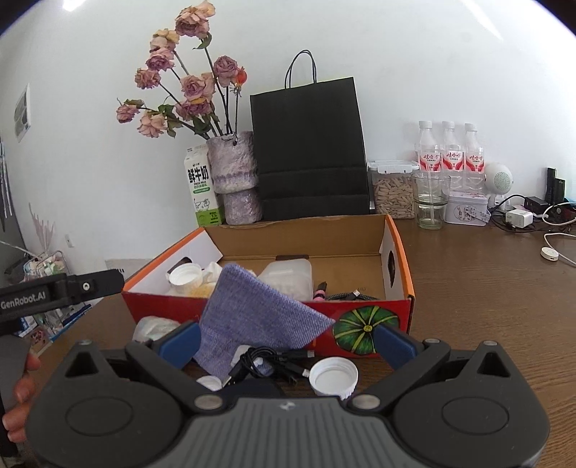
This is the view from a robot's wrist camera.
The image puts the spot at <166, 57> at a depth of 401 mm.
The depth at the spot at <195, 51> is 594 mm.
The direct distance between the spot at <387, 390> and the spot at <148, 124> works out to 668 mm.
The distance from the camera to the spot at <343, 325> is 222 mm.
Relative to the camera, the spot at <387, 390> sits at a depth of 60 mm.
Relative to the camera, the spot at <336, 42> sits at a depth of 502 mm.
